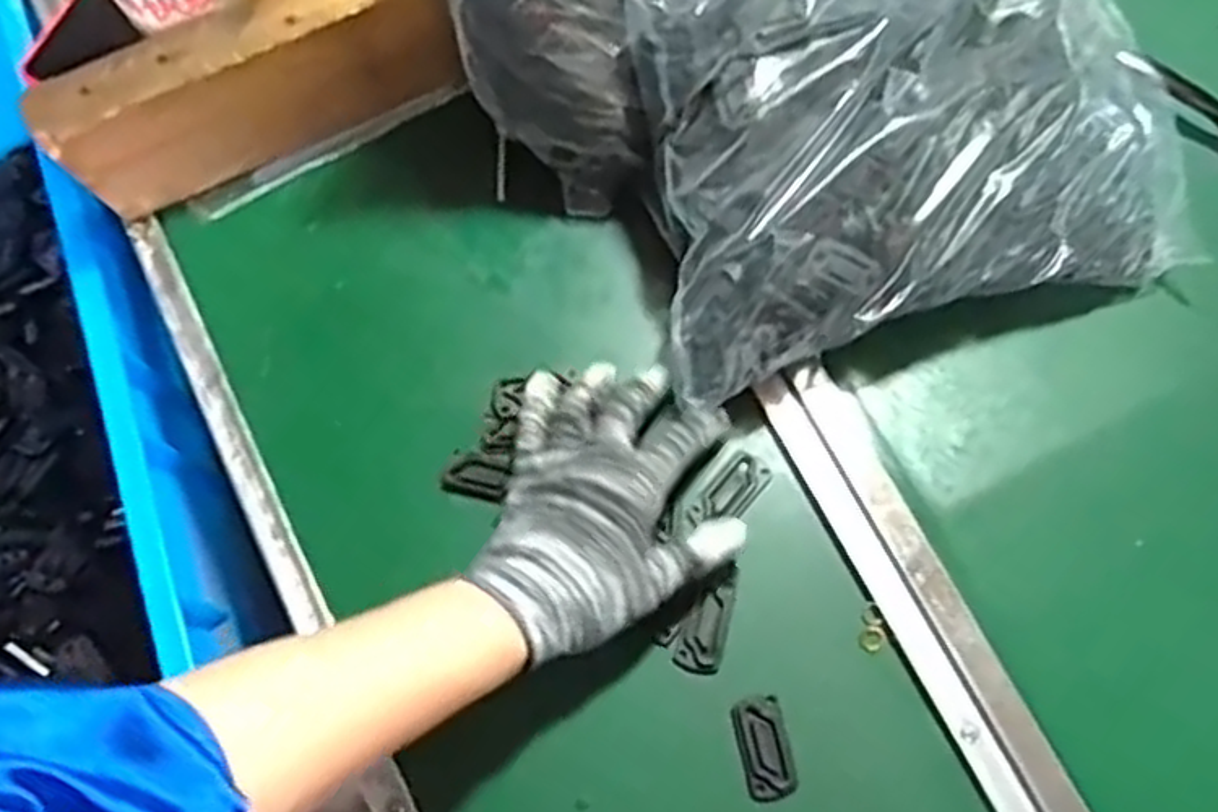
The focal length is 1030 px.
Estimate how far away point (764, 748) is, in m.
0.506
